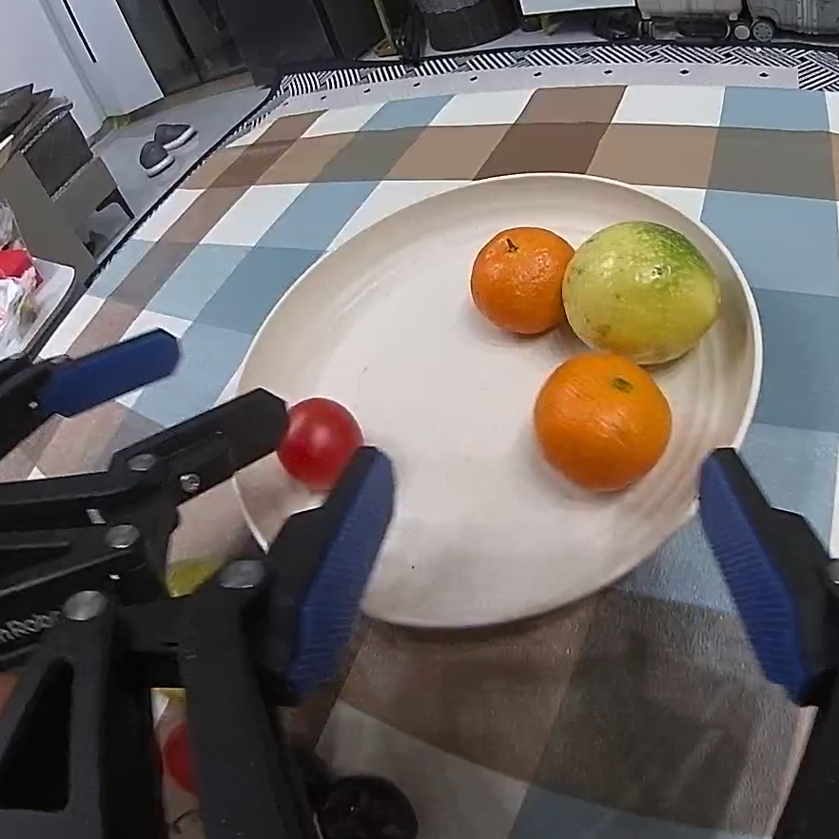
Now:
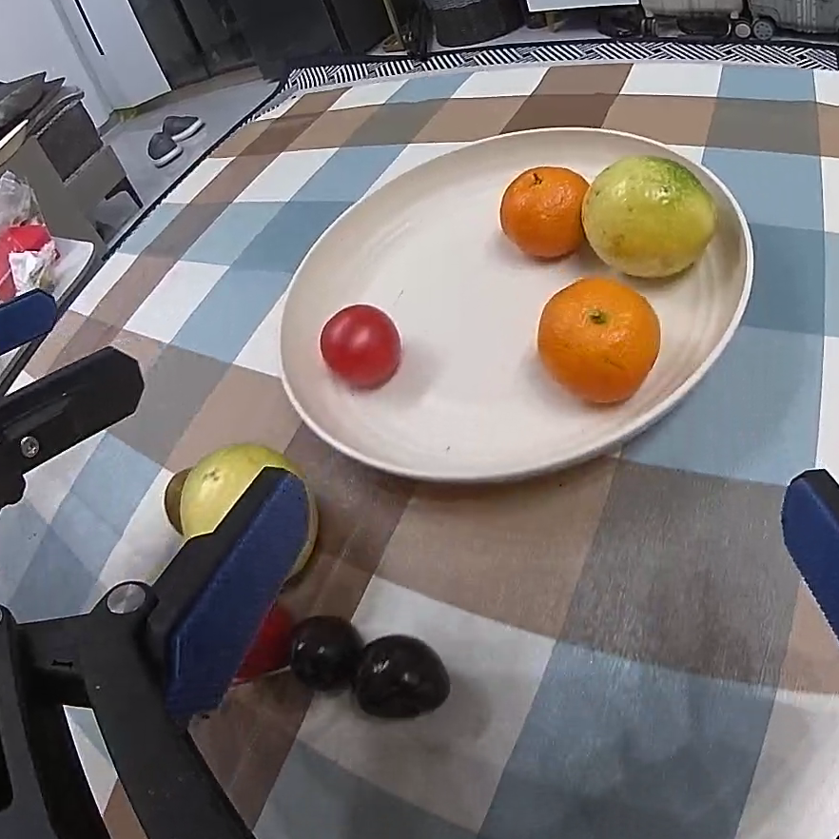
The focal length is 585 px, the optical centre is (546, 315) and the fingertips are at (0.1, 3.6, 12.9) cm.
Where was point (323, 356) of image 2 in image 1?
[279, 456]
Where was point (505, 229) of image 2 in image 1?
[476, 301]
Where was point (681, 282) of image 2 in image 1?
[679, 369]
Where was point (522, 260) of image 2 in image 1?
[497, 335]
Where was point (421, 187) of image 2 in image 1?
[389, 242]
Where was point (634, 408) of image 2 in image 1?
[631, 518]
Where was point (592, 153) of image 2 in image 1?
[577, 205]
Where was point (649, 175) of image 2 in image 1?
[640, 252]
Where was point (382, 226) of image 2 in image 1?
[347, 287]
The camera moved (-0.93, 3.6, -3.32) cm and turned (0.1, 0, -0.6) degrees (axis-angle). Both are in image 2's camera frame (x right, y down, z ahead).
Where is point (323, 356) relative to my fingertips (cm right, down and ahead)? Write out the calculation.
In image 1: (279, 456)
Lens distortion: too large to triangulate
Depth: about 23.9 cm
Right of the camera: about -9.6 cm
Down from the camera: about 1.8 cm
From the fingertips = (right, down, depth) - fingertips = (-9.6, 1.8, 23.9) - (0.1, 3.6, 12.9) = (-9.7, -1.8, 11.0) cm
Between the fingers? no
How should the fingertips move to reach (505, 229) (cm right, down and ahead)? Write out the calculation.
In image 1: (476, 301)
Lens distortion: small
With the camera's turn undone = (476, 301) rotated by (-0.1, 0, 0.6) degrees = (476, 301)
Parallax in y = 301 - 229 = 72 px
Pixels from centre = 301 - 315 = -14 px
Depth = (focal length * move down - pixels from centre * move ahead) / parallax = (585 * 3.6 - (-14) * (-3.32)) / 72 = (2106 - 46.48) / 72 = 2059.52 / 72 = 28.6 cm
Right of the camera = (x - centre x) * depth / focal length = (505 - 546) * 28.6 / 585 = -2.0 cm
Down from the camera = (y - centre y) * depth / focal length = (229 - 315) * 28.6 / 585 = -4.2 cm
From the fingertips = (right, down, depth) - fingertips = (-2.0, -4.2, 28.6) - (0.1, 3.6, 12.9) = (-2.1, -7.8, 15.7) cm
Between the fingers? no
